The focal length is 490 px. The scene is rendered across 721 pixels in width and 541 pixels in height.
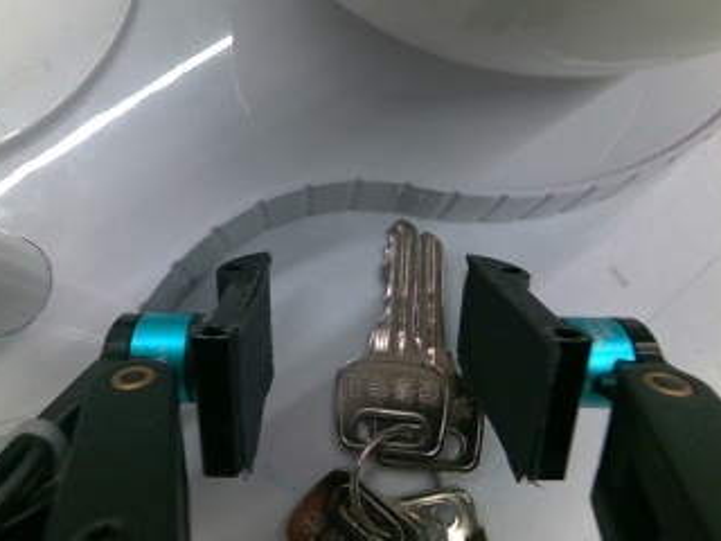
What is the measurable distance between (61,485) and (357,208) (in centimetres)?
8.3

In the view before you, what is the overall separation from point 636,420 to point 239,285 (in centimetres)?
6.0

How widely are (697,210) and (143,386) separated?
5.21 inches

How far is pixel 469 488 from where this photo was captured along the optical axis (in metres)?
0.107

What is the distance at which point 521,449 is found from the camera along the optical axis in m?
0.077

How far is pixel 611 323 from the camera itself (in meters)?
0.081

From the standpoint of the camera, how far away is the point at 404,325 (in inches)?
4.39

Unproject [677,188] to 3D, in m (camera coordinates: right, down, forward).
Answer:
(0.078, -0.020, 0.128)

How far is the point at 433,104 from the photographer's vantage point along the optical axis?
109 millimetres

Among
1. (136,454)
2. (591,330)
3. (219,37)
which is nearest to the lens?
(136,454)

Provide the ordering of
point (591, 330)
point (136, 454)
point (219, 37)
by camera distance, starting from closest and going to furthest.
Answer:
point (136, 454), point (591, 330), point (219, 37)

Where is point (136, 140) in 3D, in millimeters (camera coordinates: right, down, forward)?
(-48, -28, 100)

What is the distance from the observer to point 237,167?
10.1 cm

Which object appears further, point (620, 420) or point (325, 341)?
point (325, 341)

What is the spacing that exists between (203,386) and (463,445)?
0.062m

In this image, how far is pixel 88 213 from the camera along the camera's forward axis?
0.096 m

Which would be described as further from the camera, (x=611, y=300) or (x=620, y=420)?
(x=611, y=300)

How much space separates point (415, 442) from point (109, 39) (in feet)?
0.365

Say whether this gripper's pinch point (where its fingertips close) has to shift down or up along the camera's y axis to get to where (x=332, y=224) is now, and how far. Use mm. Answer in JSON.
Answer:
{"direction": "up", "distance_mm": 18}

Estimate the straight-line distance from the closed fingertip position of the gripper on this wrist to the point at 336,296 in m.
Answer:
0.006

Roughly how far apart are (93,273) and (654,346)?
0.327 ft

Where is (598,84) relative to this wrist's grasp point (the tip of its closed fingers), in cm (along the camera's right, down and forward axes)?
(5.3, -5.0, 0.1)

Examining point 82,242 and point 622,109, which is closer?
point 82,242

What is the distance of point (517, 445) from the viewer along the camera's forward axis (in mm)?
78

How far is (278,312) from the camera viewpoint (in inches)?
4.31

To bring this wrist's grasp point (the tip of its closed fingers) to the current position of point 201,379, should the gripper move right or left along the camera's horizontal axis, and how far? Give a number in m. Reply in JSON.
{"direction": "left", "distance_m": 0.022}

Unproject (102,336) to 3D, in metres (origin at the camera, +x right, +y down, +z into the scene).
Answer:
(-0.051, 0.013, 0.091)
